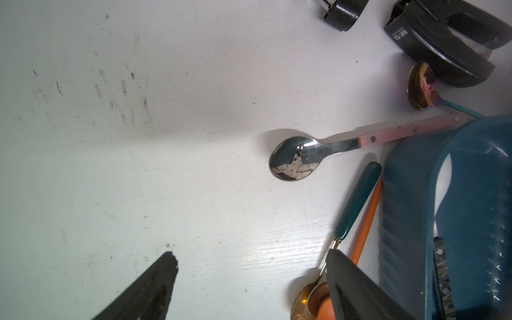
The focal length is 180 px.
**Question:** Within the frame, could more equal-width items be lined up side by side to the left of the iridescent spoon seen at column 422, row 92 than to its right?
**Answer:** Yes.

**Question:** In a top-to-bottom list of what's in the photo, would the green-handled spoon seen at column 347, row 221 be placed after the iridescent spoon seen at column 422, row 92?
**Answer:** Yes.

